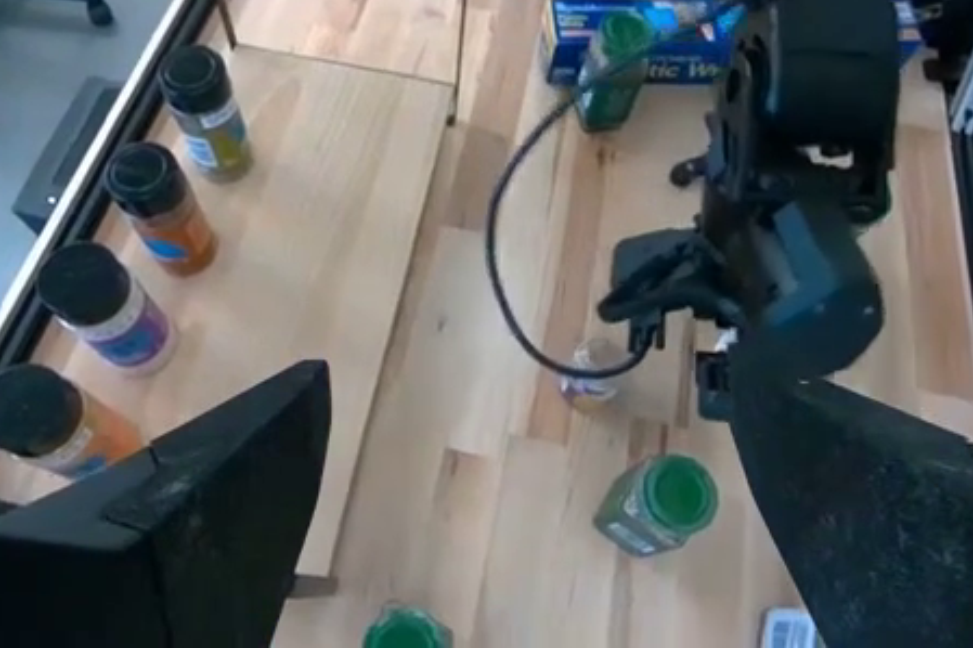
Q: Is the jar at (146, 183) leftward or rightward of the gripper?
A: I'd say left.
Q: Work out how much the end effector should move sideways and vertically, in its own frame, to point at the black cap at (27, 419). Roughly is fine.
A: Move 23 cm to the left and 14 cm down.
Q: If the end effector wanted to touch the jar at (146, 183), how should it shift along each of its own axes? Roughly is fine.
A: The hand-frame displacement from the fingertips to the jar at (146, 183) is 20 cm to the left, 4 cm down and 32 cm forward.
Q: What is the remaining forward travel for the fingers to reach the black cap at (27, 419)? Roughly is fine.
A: 20 cm or so.
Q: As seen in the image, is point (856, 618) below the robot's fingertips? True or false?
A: True.
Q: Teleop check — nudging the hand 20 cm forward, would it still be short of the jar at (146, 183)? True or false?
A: true
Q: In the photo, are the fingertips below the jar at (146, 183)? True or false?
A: True.
